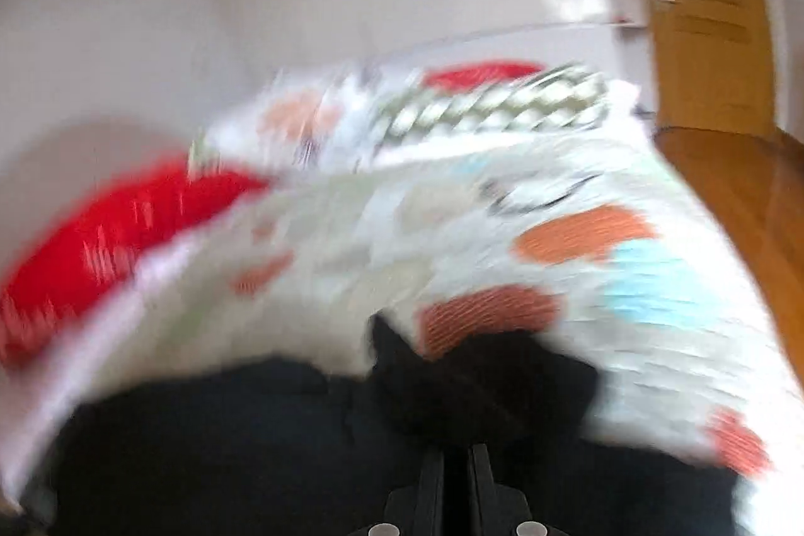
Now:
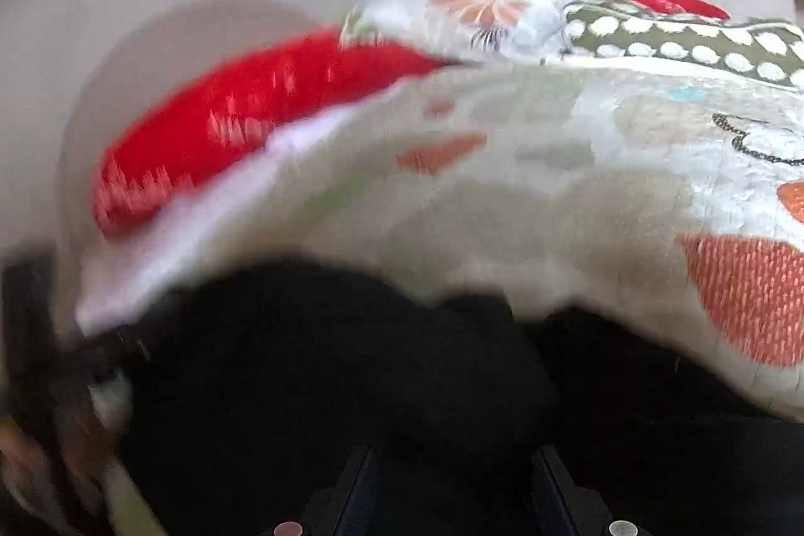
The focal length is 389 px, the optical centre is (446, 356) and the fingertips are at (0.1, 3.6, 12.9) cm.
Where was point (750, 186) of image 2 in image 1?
[490, 245]
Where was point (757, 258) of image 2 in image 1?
[480, 308]
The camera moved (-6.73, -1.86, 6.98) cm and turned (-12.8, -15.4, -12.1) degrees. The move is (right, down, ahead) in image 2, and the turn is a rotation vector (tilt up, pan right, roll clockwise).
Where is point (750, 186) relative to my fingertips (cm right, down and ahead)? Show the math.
Same point in image 1: (490, 245)
Lens distortion: too large to triangulate
Depth ≈ 18.4 cm
Right of the camera ≈ 20.7 cm
Down from the camera ≈ -11.6 cm
From the fingertips = (right, down, depth) - fingertips = (20.7, -11.6, 18.4) - (0.1, 3.6, 12.9) = (20.6, -15.2, 5.5) cm
Between the fingers? no
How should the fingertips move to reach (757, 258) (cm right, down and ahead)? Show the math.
Same point in image 1: (480, 308)
Lens distortion: too large to triangulate
Depth ≈ 15.5 cm
Right of the camera ≈ 16.8 cm
Down from the camera ≈ -5.3 cm
From the fingertips = (right, down, depth) - fingertips = (16.8, -5.3, 15.5) - (0.1, 3.6, 12.9) = (16.7, -8.9, 2.6) cm
Between the fingers? no
